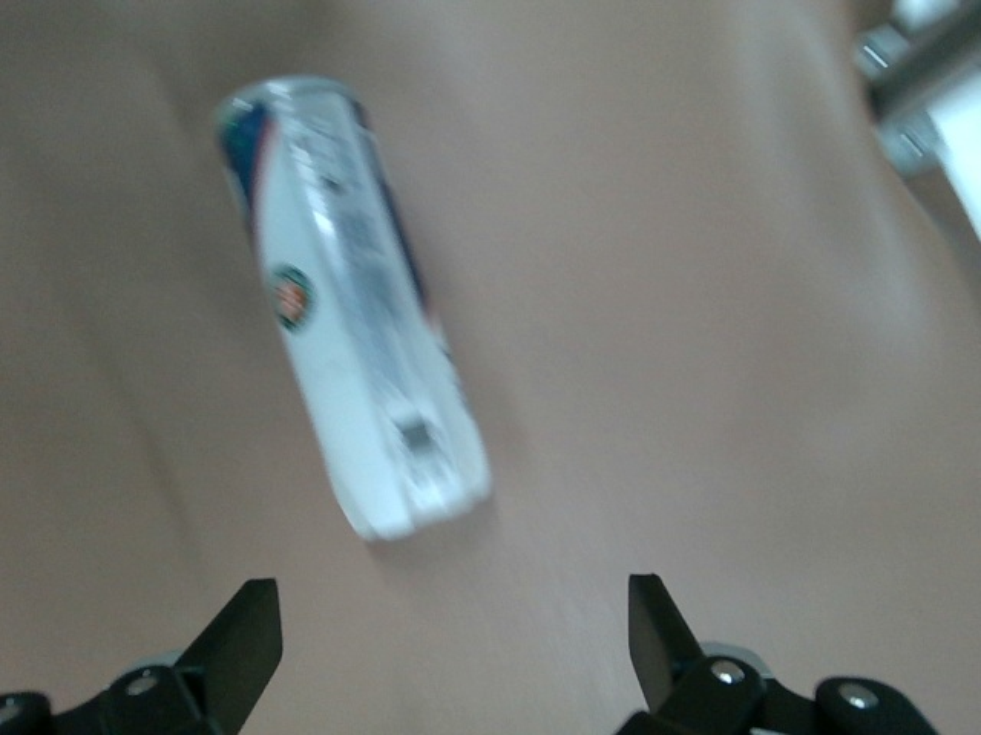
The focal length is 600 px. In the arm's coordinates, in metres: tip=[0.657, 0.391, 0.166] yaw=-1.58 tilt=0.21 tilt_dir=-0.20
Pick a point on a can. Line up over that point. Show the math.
Can: pixel (396, 432)
Where the gripper would land: (460, 507)
Gap right in the picture ≈ -0.028 m
Gap up in the picture ≈ 0.042 m
Picture right, in the arm's axes = (cos(yaw), sin(yaw)) = (cos(-1.58), sin(-1.58)) = (-0.009, -1.000)
Picture up, in the arm's axes = (-sin(yaw), cos(yaw)) = (1.000, -0.009)
Move = gap right × picture right + gap up × picture up = -0.028 × (-0.009, -1.000) + 0.042 × (1.000, -0.009) = (0.042, 0.028) m
New position = tip + move = (0.657, 0.391) + (0.042, 0.028) = (0.699, 0.419) m
Distance to move = √(0.042² + 0.028²) = 0.050 m
Lined up before the move (within 0.02 m)? 0.050 ≥ 0.02, so no
